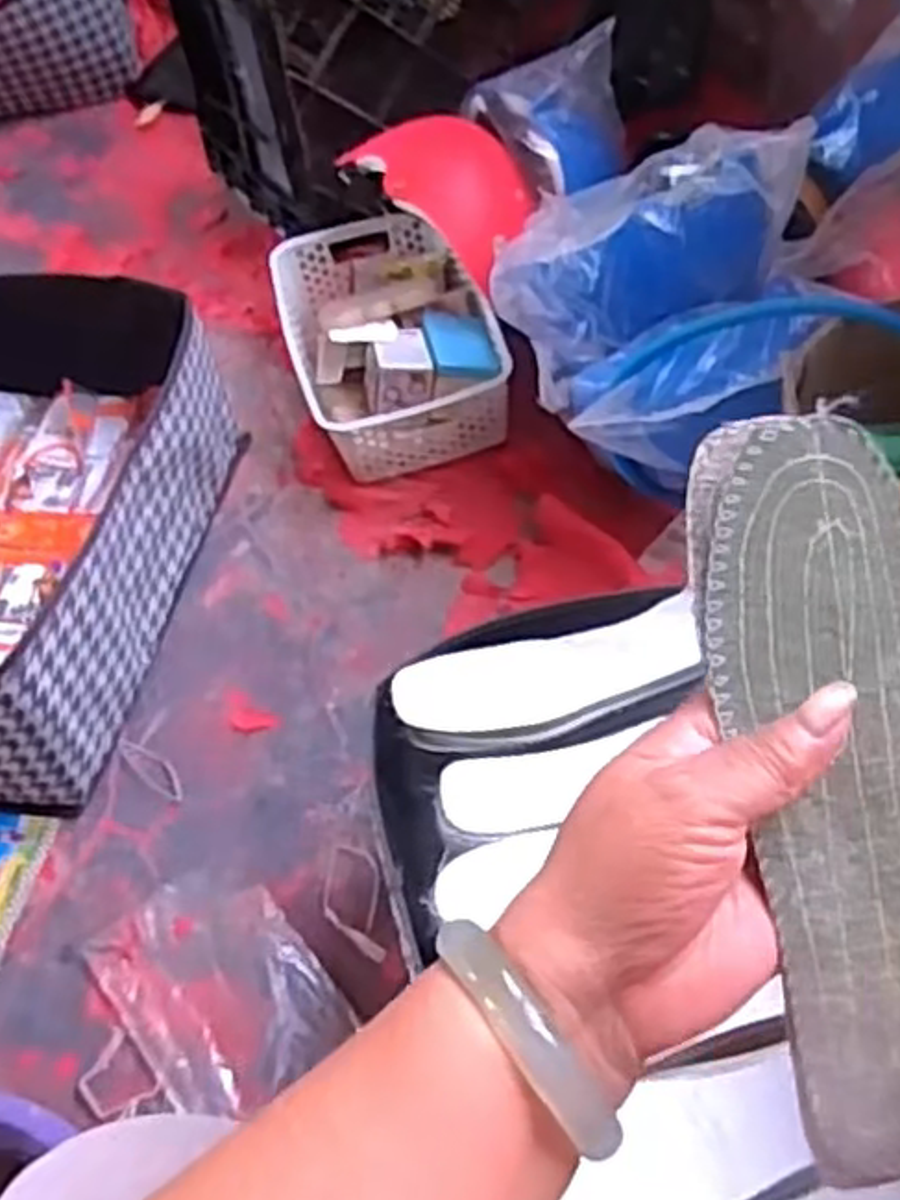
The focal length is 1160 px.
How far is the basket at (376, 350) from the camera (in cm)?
117.4
